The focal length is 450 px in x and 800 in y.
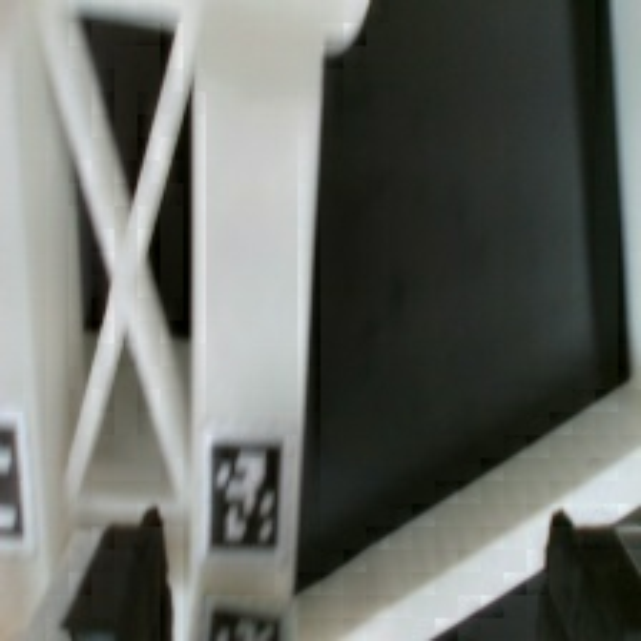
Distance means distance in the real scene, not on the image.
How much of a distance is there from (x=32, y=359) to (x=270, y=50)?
0.254 feet

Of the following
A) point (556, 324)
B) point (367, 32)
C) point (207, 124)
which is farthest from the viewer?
point (556, 324)

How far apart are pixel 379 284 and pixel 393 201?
2.4cm

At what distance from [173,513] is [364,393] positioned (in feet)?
0.390

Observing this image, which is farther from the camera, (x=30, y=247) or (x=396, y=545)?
(x=396, y=545)

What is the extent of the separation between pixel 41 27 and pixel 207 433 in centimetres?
7.2

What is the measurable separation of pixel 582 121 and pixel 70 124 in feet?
0.710

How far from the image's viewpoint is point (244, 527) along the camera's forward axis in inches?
5.33

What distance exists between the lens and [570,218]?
0.228 meters

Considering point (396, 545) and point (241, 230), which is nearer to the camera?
point (241, 230)

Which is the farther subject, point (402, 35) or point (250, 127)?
point (402, 35)

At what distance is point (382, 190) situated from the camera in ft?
0.709

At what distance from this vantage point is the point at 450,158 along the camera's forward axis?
0.216 m

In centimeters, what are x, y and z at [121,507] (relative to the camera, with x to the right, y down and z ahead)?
(-6.2, 3.3, 13.8)

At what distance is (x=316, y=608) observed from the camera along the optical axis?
25.0cm

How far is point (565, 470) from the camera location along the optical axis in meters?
0.236

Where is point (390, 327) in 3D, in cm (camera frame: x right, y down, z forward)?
(3.4, 0.4, 23.1)

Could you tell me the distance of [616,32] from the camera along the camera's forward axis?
20.9cm

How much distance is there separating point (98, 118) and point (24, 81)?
17mm

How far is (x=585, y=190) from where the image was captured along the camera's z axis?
22.6 cm

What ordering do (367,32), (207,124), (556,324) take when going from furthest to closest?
(556,324) > (367,32) > (207,124)

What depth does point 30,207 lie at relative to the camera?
116 millimetres

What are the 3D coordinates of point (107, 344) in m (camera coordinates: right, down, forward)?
(-0.061, 0.005, 0.128)
